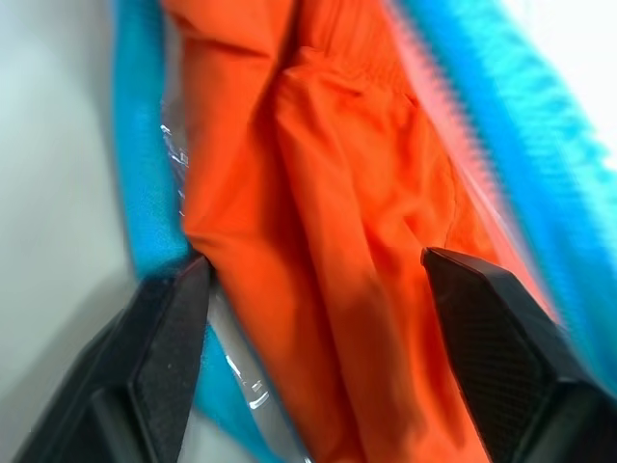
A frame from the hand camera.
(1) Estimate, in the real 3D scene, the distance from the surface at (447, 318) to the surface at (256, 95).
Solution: Around 7.0 centimetres, point to point.
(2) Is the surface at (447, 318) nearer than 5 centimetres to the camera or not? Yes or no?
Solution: no
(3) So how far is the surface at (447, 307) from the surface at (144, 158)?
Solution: Looks like 7.9 centimetres.
